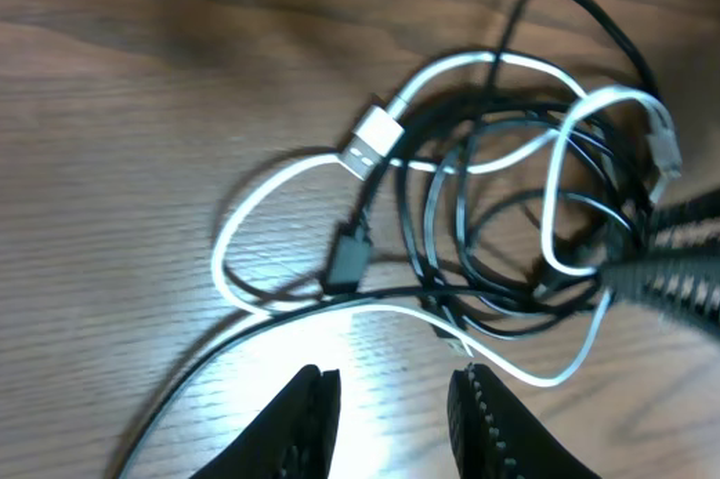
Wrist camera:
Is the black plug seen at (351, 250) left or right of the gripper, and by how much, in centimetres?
Left by 1.8 centimetres
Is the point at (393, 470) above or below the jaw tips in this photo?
Below
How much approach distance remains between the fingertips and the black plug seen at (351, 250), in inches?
Approximately 3.6 inches
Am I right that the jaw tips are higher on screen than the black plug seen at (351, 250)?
No
